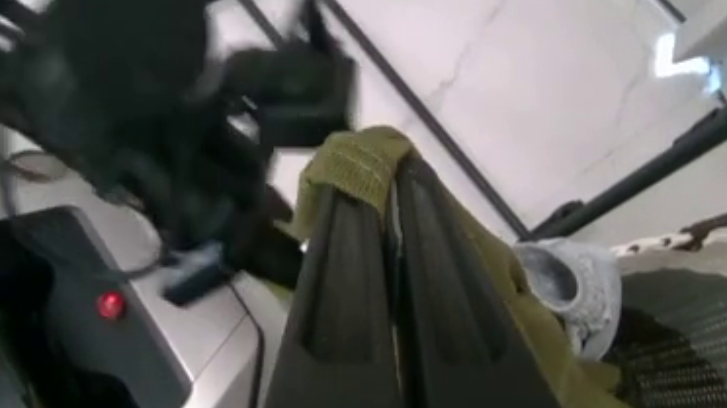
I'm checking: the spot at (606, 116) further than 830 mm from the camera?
yep

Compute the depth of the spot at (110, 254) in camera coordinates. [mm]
approx. 700 mm

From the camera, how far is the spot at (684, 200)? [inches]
approx. 49.0 in

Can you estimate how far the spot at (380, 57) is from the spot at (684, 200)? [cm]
approx. 64.6 cm

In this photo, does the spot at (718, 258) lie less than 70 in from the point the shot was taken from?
yep

